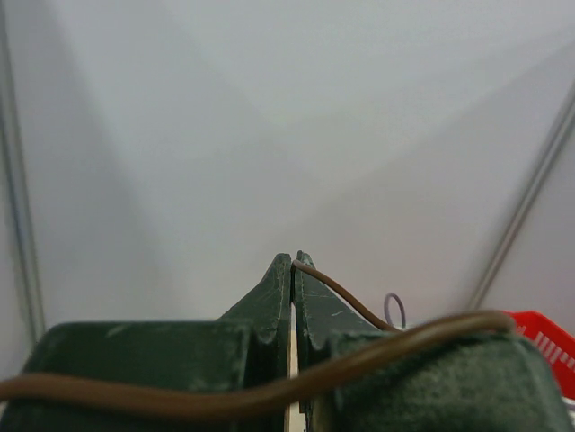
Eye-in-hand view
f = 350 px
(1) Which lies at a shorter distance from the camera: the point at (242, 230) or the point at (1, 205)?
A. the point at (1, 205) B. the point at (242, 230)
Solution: A
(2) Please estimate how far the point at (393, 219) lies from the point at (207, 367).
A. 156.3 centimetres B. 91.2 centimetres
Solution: B
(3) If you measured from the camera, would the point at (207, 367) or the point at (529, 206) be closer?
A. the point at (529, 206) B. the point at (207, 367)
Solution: B
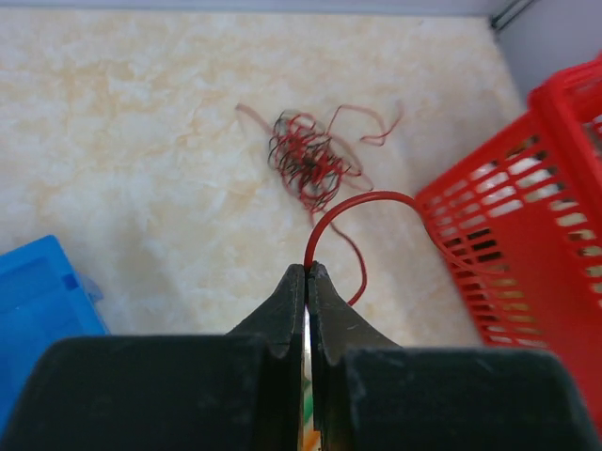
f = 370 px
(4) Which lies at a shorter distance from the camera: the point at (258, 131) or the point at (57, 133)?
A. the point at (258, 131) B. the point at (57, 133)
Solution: B
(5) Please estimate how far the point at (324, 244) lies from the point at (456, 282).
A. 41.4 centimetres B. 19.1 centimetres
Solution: B
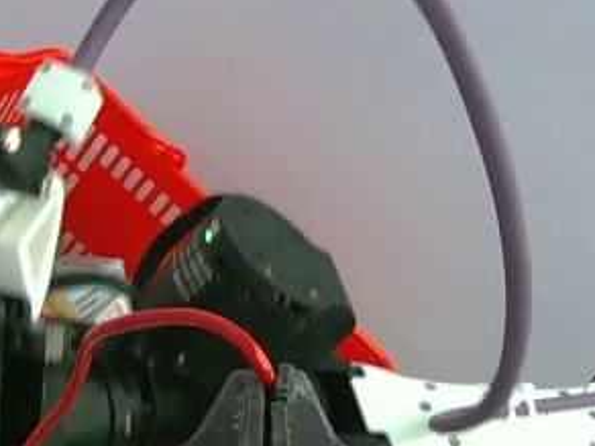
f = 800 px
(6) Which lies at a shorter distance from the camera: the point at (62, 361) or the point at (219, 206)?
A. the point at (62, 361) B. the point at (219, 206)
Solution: A
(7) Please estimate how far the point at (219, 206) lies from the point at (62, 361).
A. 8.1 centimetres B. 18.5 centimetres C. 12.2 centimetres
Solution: A
